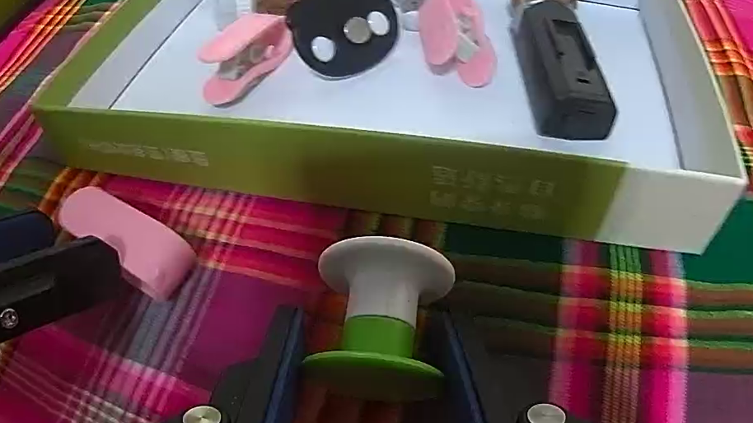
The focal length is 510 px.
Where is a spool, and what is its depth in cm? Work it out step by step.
Position in the image: (386, 275)
Endpoints: (371, 399), (389, 237)
Size in the image = sqrt((389 - 371)^2 + (399 - 237)^2) = 163 px
True size ≈ 3.8 cm
Distance = focal length * true size / size in the image = 510 * 3.8 / 163 = 11.9 cm
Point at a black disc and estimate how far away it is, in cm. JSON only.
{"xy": [340, 0], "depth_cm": 19.2}
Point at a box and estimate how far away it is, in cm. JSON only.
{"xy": [400, 137], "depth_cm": 12.8}
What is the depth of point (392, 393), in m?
0.109
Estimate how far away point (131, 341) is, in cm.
13.8
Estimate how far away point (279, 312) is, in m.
0.113
